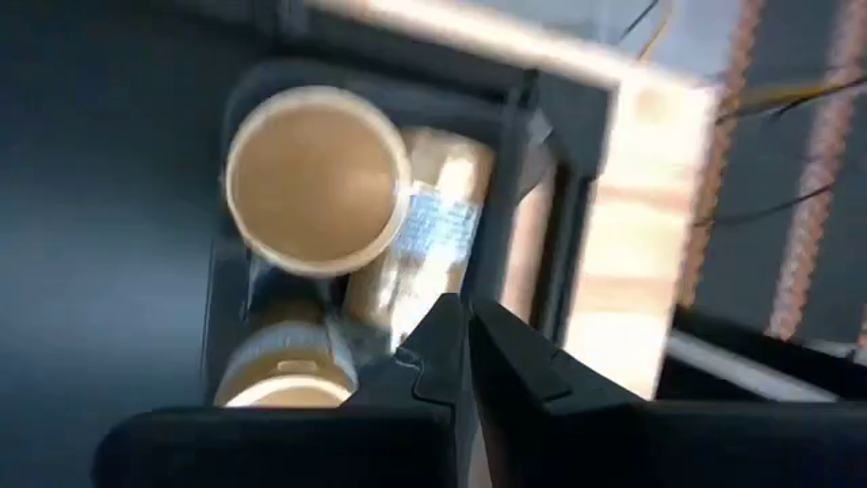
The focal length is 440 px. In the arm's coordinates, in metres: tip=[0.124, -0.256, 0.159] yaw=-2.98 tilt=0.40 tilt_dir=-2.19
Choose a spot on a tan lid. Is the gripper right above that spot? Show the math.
Tan lid: at (317, 167)
Going straight down, the gripper lands at: (387, 261)
Gap right in the image ≈ -0.034 m
Gap up in the image ≈ 0.039 m
Image right, in the arm's axes = (cos(yaw), sin(yaw)) = (cos(-2.98), sin(-2.98)) = (-0.987, -0.161)
Image up, in the arm's axes = (-sin(yaw), cos(yaw)) = (0.161, -0.987)
Move = gap right · image right + gap up · image up = -0.034 · (-0.987, -0.161) + 0.039 · (0.161, -0.987) = (0.040, -0.033) m
Goal = tip + move = (0.124, -0.256) + (0.040, -0.033) = (0.164, -0.289) m
Distance to move = √(0.040² + (-0.033)²) = 0.052 m
Lined up (within 0.02 m)? 0.052 ≥ 0.02, so no
